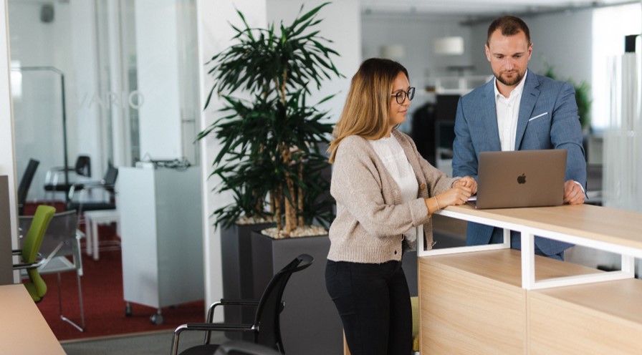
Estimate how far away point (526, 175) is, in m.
2.598
